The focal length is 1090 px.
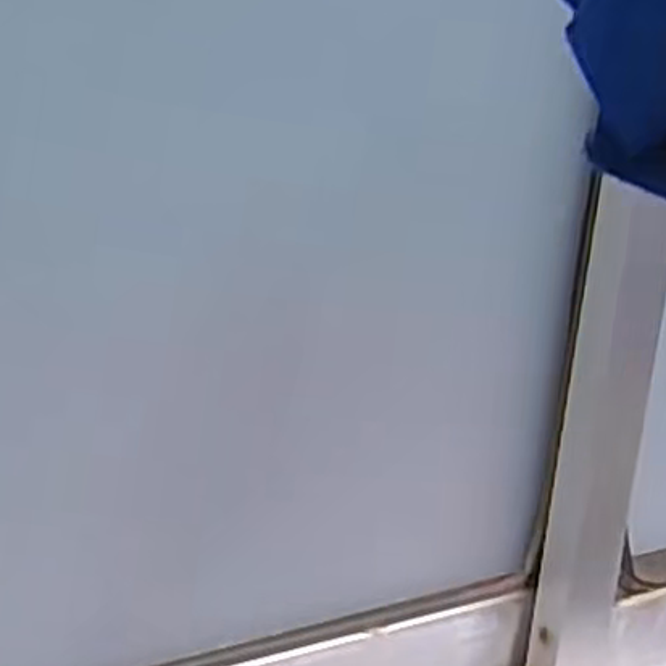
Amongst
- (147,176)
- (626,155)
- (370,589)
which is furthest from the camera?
(370,589)

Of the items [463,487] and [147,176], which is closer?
[147,176]

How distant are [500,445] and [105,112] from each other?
28.9cm

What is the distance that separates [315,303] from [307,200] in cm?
5.4

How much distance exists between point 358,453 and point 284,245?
0.119 m

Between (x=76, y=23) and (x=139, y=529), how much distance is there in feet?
0.817

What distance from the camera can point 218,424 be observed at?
22.57 inches

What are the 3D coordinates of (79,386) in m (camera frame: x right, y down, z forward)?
(-0.125, 0.026, 0.555)

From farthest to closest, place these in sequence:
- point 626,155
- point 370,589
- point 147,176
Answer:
point 370,589, point 147,176, point 626,155

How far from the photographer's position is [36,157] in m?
0.523

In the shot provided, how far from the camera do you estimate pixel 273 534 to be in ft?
1.910

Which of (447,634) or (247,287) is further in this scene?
(447,634)

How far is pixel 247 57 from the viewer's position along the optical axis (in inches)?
21.12

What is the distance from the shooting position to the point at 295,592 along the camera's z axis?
588mm

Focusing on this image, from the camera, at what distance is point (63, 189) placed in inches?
21.08

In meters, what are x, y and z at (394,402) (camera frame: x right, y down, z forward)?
(0.033, 0.038, 0.590)

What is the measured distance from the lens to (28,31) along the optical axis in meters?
0.500

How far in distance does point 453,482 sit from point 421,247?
0.464ft

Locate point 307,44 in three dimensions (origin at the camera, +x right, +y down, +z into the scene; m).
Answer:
(-0.013, -0.143, 0.539)

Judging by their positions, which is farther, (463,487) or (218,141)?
(463,487)

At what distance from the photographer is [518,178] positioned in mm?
570

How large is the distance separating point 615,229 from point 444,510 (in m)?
0.188

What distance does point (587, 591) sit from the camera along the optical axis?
2.188 feet
